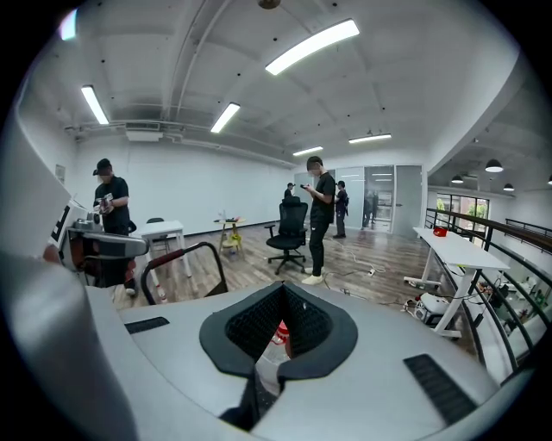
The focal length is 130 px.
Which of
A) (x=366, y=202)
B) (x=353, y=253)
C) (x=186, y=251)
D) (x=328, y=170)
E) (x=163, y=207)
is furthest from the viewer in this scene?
(x=328, y=170)

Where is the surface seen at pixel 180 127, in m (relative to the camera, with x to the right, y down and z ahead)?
(-2.275, -2.044, 2.072)

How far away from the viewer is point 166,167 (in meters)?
2.709

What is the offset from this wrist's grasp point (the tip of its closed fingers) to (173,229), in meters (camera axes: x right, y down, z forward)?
(-1.396, 0.070, 1.270)

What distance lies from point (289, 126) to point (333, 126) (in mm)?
1444

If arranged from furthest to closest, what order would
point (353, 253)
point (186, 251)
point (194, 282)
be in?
1. point (353, 253)
2. point (194, 282)
3. point (186, 251)

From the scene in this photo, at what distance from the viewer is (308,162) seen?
1553 mm

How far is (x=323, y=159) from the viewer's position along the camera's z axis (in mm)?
4919

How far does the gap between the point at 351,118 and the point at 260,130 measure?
297.8cm

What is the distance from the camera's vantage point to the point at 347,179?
4437 mm

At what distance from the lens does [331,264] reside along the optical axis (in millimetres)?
1995

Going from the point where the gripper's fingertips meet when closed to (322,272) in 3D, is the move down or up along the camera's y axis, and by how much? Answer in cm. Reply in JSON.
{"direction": "down", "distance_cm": 71.6}

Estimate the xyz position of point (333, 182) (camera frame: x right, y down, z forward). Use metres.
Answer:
(0.575, -0.437, 1.417)

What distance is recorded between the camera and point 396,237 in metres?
3.169

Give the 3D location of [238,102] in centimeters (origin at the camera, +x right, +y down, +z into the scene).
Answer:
(-113.1, -295.0, 251.9)

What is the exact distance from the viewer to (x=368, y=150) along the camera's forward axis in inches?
144.63

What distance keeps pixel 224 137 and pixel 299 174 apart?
11.343ft

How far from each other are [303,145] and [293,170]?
1244 millimetres

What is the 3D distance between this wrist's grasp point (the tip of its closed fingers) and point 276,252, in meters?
2.527

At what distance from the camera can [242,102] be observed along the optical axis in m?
2.479

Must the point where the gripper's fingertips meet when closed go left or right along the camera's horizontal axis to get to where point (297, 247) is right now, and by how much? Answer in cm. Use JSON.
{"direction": "right", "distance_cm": 19.1}

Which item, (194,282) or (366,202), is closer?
(194,282)

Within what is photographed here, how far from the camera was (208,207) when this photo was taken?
369.2 centimetres

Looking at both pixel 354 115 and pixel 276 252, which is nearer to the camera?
pixel 276 252

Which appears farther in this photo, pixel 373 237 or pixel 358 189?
pixel 358 189

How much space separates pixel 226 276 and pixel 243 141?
156.41 inches

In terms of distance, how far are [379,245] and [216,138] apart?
5.189 m
